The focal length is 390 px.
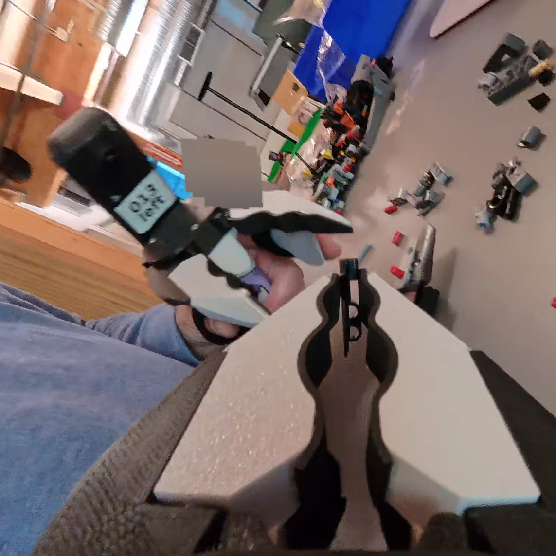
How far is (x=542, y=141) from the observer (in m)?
0.186

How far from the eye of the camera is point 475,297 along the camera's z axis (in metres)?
0.183

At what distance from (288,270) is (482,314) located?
0.503 feet

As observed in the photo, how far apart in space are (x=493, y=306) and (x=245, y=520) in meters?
0.155

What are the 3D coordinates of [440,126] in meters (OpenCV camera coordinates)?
(0.134, -0.121, 0.310)

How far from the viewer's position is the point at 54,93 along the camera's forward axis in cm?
484.9

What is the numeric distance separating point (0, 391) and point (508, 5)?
1.408 feet

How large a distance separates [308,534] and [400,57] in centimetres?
55.1

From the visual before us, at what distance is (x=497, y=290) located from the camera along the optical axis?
0.558 ft

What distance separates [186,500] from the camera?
2.50 inches

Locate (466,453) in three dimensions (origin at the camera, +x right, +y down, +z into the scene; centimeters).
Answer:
(3.4, 3.2, 6.3)

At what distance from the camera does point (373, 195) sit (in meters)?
0.387

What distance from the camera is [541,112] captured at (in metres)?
0.199

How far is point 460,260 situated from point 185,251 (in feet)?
0.587

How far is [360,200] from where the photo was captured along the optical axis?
419 mm

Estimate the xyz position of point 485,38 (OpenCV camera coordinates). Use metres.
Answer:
(0.166, -0.188, 0.304)

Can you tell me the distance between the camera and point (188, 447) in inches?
2.85
